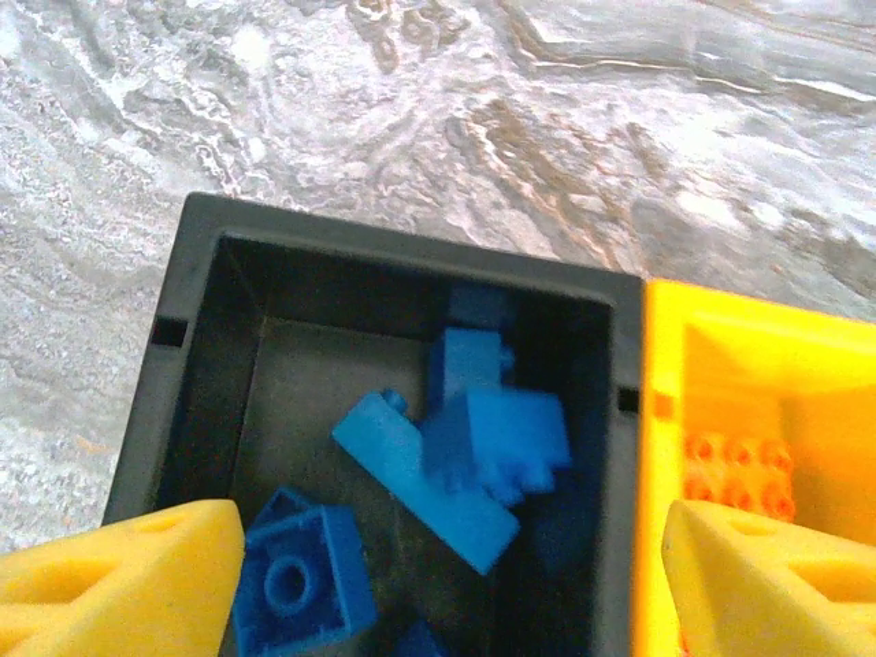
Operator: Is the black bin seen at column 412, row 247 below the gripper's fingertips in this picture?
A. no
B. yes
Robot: A
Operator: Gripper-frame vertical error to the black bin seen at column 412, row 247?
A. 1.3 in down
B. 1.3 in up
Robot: B
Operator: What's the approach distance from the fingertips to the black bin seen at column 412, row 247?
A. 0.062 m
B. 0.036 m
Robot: A
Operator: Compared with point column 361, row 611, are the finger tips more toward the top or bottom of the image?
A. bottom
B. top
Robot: B
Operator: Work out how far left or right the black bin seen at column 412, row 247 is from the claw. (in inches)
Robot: 0.4 in left
